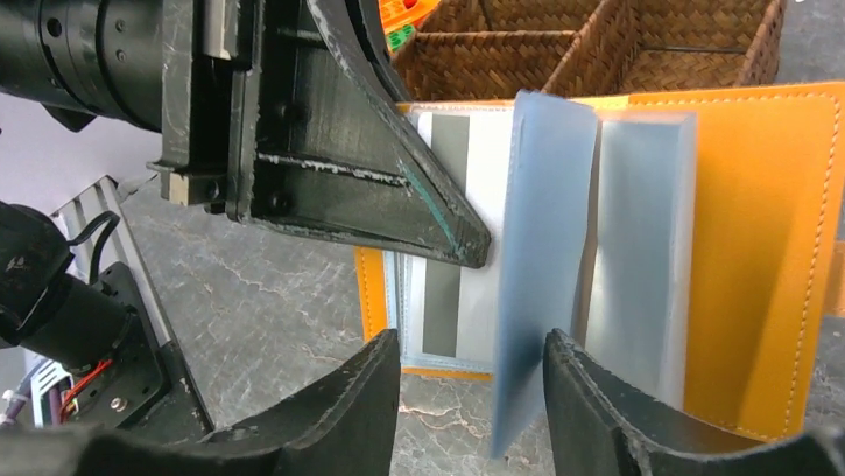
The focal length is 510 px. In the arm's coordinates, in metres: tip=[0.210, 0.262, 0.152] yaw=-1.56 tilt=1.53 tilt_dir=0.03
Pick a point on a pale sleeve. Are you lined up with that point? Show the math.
Pale sleeve: pixel (541, 256)
Where the gripper would land if lowered vertically: (562, 472)
Offset right in the image ≈ 0.025 m, ignoring height (the point only appears left of the landing spot because of the viewpoint)
Offset up in the image ≈ 0.012 m
Image right, in the arm's axes = (cos(yaw), sin(yaw)) = (cos(-1.56), sin(-1.56)) = (0.011, -1.000)
Image up, in the arm's axes = (-sin(yaw), cos(yaw)) = (1.000, 0.011)
Move = offset right × image right + offset up × image up = 0.025 × (0.011, -1.000) + 0.012 × (1.000, 0.011) = (0.012, -0.025) m
New position = tip + move = (0.210, 0.262) + (0.012, -0.025) = (0.222, 0.237) m
Length of the move = √(0.012² + (-0.025)²) = 0.028 m
Lined up (within 0.02 m)? 0.028 ≥ 0.02, so no
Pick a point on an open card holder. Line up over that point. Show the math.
Open card holder: pixel (766, 233)
Where the gripper would land if lowered vertically: (562, 472)
Offset right in the image ≈ 0.087 m
Offset up in the image ≈ 0.019 m
Image right, in the arm's axes = (cos(yaw), sin(yaw)) = (cos(-1.56), sin(-1.56)) = (0.011, -1.000)
Image up, in the arm's axes = (-sin(yaw), cos(yaw)) = (1.000, 0.011)
Move = offset right × image right + offset up × image up = 0.087 × (0.011, -1.000) + 0.019 × (1.000, 0.011) = (0.020, -0.087) m
New position = tip + move = (0.210, 0.262) + (0.020, -0.087) = (0.230, 0.175) m
Length of the move = √(0.020² + (-0.087)²) = 0.089 m
Lined up to begin with (within 0.02 m)? 0.089 ≥ 0.02, so no
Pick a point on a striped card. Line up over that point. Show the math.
Striped card: pixel (450, 303)
Where the gripper would land if lowered vertically: (562, 472)
Offset right in the image ≈ -0.014 m
Offset up in the image ≈ 0.026 m
Image right, in the arm's axes = (cos(yaw), sin(yaw)) = (cos(-1.56), sin(-1.56)) = (0.011, -1.000)
Image up, in the arm's axes = (-sin(yaw), cos(yaw)) = (1.000, 0.011)
Move = offset right × image right + offset up × image up = -0.014 × (0.011, -1.000) + 0.026 × (1.000, 0.011) = (0.026, 0.014) m
New position = tip + move = (0.210, 0.262) + (0.026, 0.014) = (0.236, 0.276) m
Length of the move = √(0.026² + 0.014²) = 0.030 m
Lined up to begin with (within 0.02 m)? 0.030 ≥ 0.02, so no
